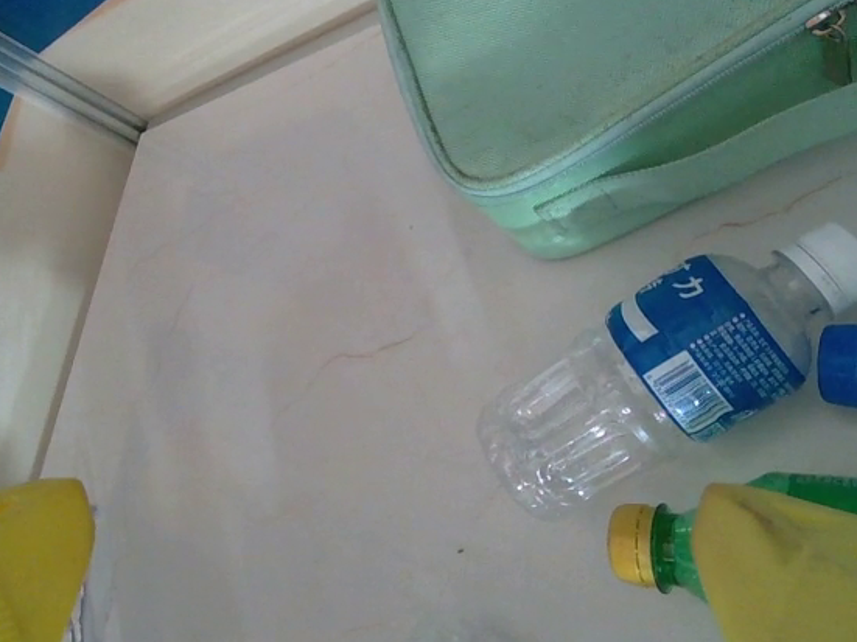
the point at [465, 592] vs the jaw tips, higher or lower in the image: lower
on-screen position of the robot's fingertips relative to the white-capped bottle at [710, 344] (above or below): below
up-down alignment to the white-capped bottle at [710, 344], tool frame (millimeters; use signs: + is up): -42
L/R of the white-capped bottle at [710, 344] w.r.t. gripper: right
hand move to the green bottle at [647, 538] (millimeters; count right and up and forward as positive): (96, -111, 93)
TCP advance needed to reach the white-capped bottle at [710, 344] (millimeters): 119
